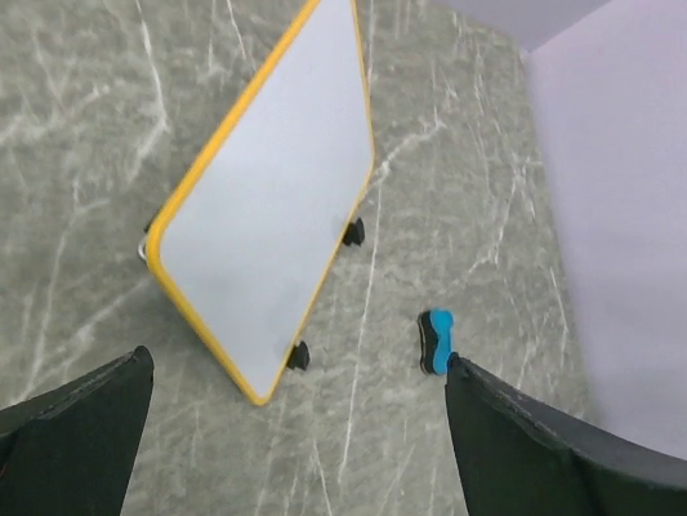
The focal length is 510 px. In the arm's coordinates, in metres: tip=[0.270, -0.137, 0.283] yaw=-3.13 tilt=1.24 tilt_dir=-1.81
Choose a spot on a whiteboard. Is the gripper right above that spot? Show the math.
Whiteboard: at (244, 243)
Spot straight below the gripper: (87, 410)
Error right in the image ≈ 0.059 m
Error up in the image ≈ 0.105 m
Image right, in the arm's axes = (cos(yaw), sin(yaw)) = (cos(-3.13), sin(-3.13)) = (-1.000, -0.012)
Image up, in the arm's axes = (-sin(yaw), cos(yaw)) = (0.012, -1.000)
Move = error right × image right + error up × image up = 0.059 × (-1.000, -0.012) + 0.105 × (0.012, -1.000) = (-0.058, -0.106) m
Target = tip + move = (0.270, -0.137) + (-0.058, -0.106) = (0.212, -0.243) m
Distance to move = √((-0.058)² + (-0.106)²) = 0.121 m
Lined up (within 0.02 m)? 0.121 ≥ 0.02, so no
